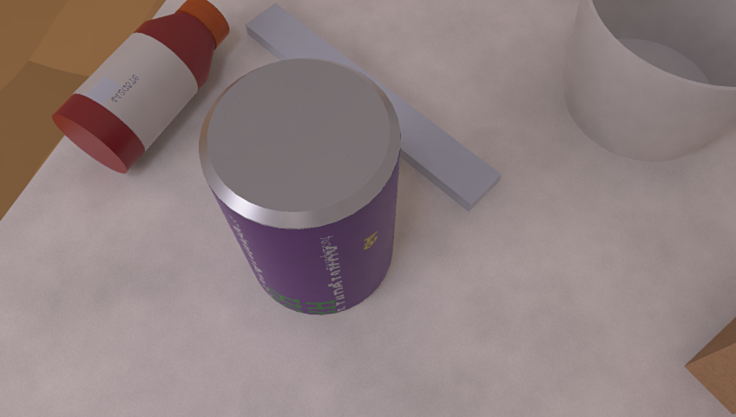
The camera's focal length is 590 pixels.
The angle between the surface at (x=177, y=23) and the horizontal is 28 degrees.
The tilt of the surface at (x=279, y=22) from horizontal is 0 degrees.
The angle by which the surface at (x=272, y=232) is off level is 90 degrees.
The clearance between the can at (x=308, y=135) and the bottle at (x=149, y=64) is 7.3 centimetres.
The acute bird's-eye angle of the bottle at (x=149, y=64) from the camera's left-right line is 60 degrees.
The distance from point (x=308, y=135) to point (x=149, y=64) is 14.6 centimetres.
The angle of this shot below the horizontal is 63 degrees.
